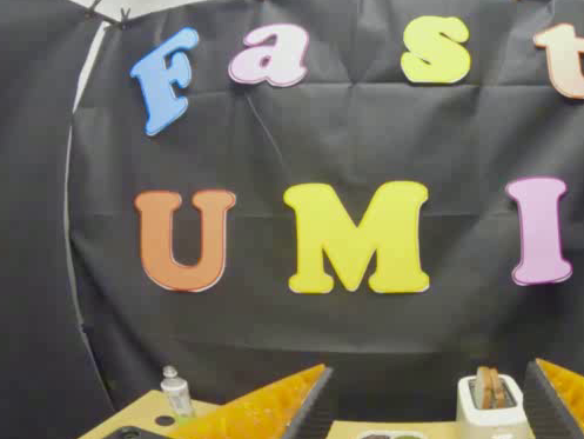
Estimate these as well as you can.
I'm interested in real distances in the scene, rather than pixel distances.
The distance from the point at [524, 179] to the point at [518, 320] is 41.2 cm.
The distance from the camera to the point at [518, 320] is 77.7 cm.
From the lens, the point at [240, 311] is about 96.5 cm away.
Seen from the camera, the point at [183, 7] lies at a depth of 106.6 cm.
